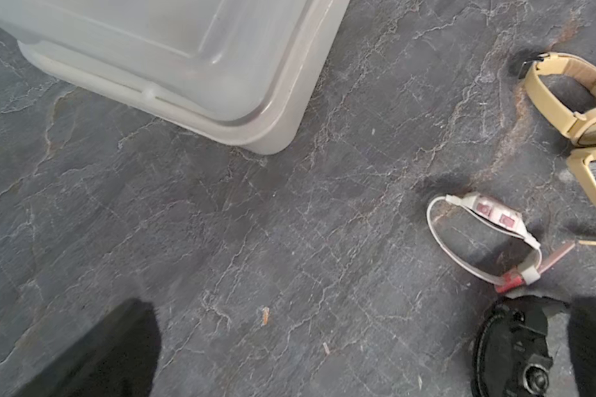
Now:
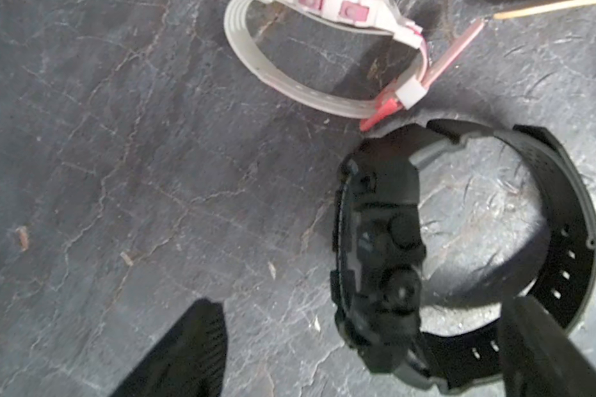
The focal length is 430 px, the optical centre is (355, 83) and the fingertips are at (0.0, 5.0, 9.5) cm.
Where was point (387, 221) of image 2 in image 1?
[532, 338]
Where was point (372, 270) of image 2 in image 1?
[523, 364]
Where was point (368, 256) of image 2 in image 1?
[521, 355]
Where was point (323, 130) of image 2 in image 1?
[466, 290]
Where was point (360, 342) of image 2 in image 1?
out of view
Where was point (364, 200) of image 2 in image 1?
[515, 325]
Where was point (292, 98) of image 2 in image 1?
[456, 263]
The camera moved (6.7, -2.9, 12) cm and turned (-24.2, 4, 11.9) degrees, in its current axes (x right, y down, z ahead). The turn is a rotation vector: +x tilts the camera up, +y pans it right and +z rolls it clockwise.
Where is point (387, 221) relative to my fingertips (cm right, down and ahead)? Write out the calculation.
Match in image 1: (532, 338)
Lens distortion: small, but non-square pixels can throw off triangulation
Estimated depth ≈ 10.4 cm
Right of the camera ≈ 0.8 cm
Down from the camera ≈ 3.1 cm
Offset = (right, down, depth) − fingertips = (0.8, 3.1, 10.4) − (0.0, 5.0, 9.5) = (0.8, -1.9, 0.9) cm
If I closed now, would that point be between the fingertips? no
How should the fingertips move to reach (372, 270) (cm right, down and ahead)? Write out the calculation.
Match in image 1: (523, 364)
Lens distortion: small, but non-square pixels can throw off triangulation
Estimated depth ≈ 10.3 cm
Right of the camera ≈ 0.4 cm
Down from the camera ≈ 4.2 cm
Offset = (right, down, depth) − fingertips = (0.4, 4.2, 10.3) − (0.0, 5.0, 9.5) = (0.4, -0.8, 0.8) cm
If I closed now, would that point be between the fingertips? maybe
